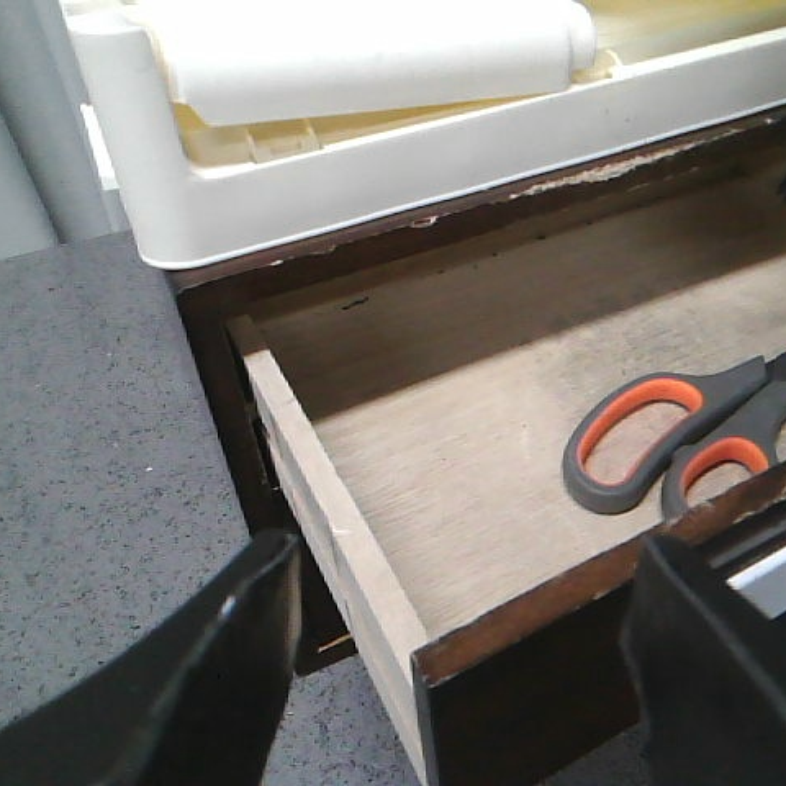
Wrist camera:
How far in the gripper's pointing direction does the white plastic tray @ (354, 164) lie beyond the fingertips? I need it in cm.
16.8
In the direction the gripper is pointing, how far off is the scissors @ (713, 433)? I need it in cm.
18.1
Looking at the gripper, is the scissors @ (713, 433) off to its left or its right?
right
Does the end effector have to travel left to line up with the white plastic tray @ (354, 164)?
yes
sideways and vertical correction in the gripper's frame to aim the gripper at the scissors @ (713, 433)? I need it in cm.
9.7 right, 6.2 down
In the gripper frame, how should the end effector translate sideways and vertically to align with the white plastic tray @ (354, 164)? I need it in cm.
3.4 left, 4.0 up
